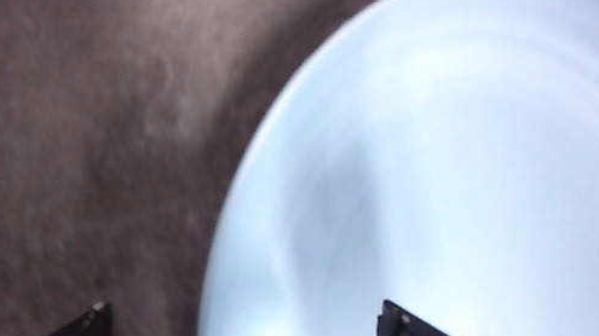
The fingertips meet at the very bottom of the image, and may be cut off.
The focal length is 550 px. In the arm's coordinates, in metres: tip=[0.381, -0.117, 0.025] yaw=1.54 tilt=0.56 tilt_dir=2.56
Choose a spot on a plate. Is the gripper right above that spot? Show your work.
Plate: at (431, 169)
Going straight down, the gripper lands at: (234, 318)
Gap right in the picture ≈ 0.064 m
Gap up in the picture ≈ 0.043 m
Picture right, in the arm's axes = (cos(yaw), sin(yaw)) = (cos(1.54), sin(1.54)) = (0.031, 1.000)
Picture up, in the arm's axes = (-sin(yaw), cos(yaw)) = (-1.000, 0.031)
Move = gap right × picture right + gap up × picture up = 0.064 × (0.031, 1.000) + 0.043 × (-1.000, 0.031) = (-0.041, 0.065) m
Goal = tip + move = (0.381, -0.117) + (-0.041, 0.065) = (0.340, -0.052) m
Length of the move = √((-0.041)² + 0.065²) = 0.077 m
Lined up (within 0.02 m)? 0.077 ≥ 0.02, so no
